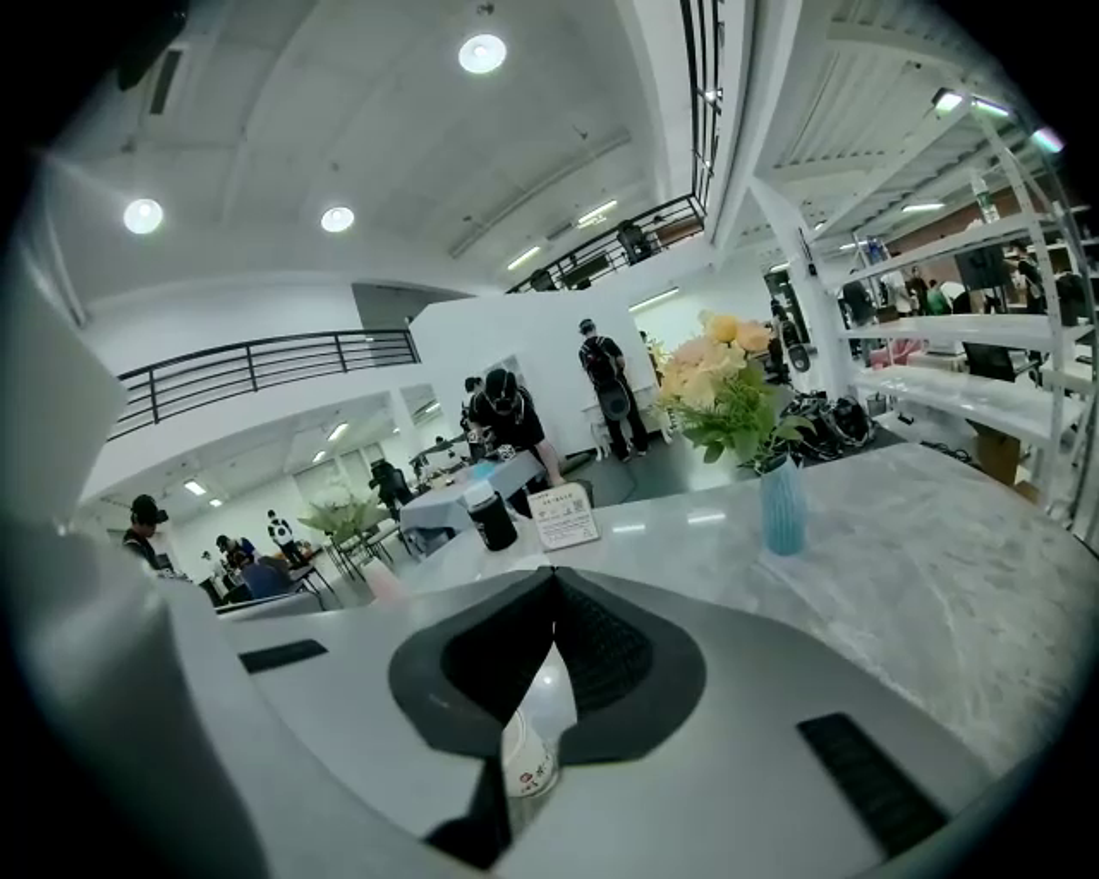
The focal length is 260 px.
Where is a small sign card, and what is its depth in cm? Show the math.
Location: (562, 510)
Edge pixels: (536, 524), (589, 509)
Span in pixels = sqrt((589 - 536)**2 + (524 - 509)**2) = 55 px
Actual span ~ 10.9 cm
Depth = focal length * actual span / span in pixels = 260 * 10.9 / 55 = 51.5 cm
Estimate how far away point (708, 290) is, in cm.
390.5
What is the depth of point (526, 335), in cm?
353.9
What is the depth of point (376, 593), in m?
0.418
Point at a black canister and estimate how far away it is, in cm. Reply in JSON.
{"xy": [486, 509], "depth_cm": 56.3}
